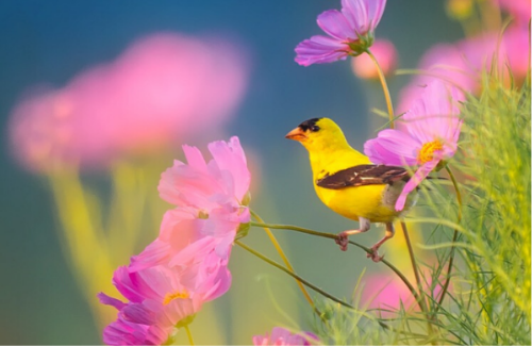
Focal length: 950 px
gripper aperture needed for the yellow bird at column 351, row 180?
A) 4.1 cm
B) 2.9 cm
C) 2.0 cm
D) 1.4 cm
A)
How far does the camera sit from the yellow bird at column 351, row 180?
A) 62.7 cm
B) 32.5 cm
A)
